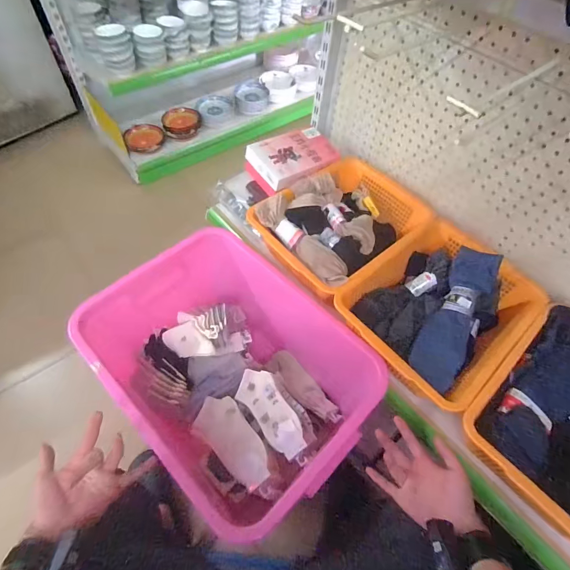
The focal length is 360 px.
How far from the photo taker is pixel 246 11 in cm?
156.8

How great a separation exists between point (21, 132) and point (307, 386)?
1.867m

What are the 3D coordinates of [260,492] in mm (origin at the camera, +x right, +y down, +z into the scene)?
(-47, 397, 689)

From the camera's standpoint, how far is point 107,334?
0.764 meters

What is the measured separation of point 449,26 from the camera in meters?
0.674

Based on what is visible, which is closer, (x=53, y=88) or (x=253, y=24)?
(x=253, y=24)

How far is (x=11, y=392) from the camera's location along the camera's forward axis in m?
1.226

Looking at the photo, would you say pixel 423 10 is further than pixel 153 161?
No

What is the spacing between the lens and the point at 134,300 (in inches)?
31.59

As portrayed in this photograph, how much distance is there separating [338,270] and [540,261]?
44.6cm

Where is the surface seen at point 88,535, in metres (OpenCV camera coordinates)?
(-0.262, 0.333, 0.478)

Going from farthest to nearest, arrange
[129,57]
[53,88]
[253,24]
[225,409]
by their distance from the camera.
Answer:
[53,88] > [253,24] > [129,57] > [225,409]

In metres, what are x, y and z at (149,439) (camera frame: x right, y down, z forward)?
(-0.219, 0.251, 0.581)

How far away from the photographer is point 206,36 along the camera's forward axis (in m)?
1.547

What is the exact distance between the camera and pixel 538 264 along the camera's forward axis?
2.583ft

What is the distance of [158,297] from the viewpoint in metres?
0.854

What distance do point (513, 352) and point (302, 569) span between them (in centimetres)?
52.0

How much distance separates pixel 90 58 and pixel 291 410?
1564 millimetres

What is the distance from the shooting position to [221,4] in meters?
1.498

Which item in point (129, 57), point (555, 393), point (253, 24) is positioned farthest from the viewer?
point (253, 24)

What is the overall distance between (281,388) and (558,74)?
80.1 cm

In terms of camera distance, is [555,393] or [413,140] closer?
[555,393]

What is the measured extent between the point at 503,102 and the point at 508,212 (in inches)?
8.79
